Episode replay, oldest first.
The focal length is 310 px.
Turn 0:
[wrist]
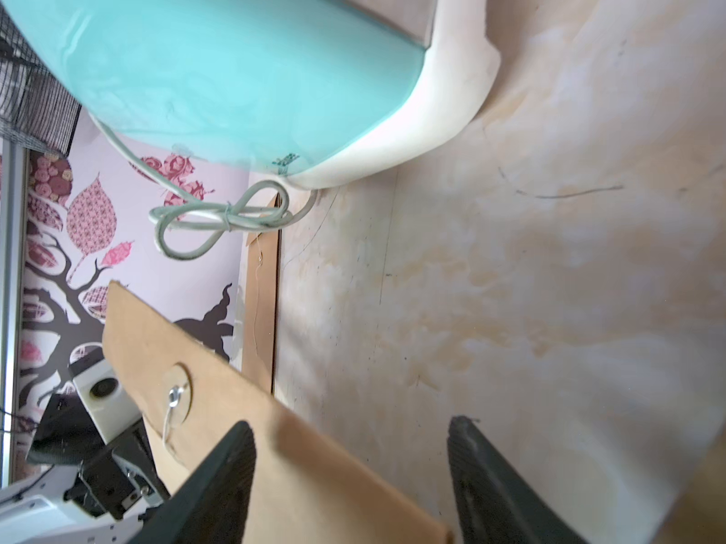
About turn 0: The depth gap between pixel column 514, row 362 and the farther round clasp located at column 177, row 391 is 1.1 inches.
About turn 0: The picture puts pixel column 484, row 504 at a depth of 3.1 inches.
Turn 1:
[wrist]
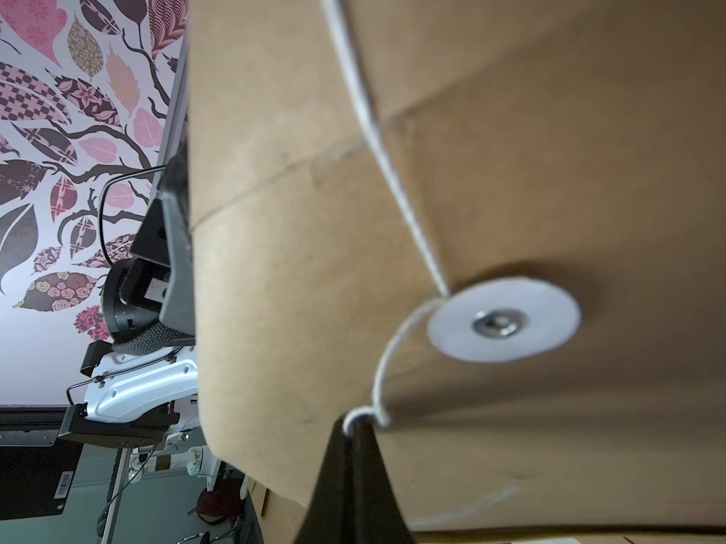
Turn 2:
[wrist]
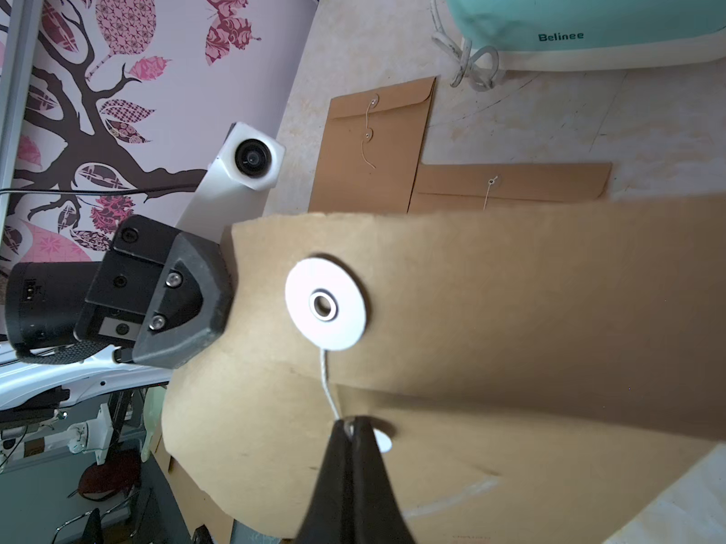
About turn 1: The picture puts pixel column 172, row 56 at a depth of 22.1 inches.
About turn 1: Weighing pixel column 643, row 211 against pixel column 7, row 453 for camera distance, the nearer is pixel column 643, row 211.
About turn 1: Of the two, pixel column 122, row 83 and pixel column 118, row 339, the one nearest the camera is pixel column 118, row 339.
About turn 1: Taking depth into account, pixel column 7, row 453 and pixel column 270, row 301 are 40.1 inches apart.
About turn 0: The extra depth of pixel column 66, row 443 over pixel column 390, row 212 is 4.1 inches.
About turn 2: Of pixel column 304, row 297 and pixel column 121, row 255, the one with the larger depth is pixel column 121, row 255.
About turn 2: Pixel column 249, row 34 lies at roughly 26.8 inches from the camera.
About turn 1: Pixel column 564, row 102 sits 1.5 inches from the camera.
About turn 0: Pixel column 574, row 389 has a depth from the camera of 4.3 inches.
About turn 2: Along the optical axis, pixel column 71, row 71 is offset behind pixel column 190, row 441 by 13.9 inches.
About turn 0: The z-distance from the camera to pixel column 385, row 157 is 6.9 inches.
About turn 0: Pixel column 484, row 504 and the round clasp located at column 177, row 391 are 5.8 inches apart.
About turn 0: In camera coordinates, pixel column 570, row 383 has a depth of 4.3 inches.
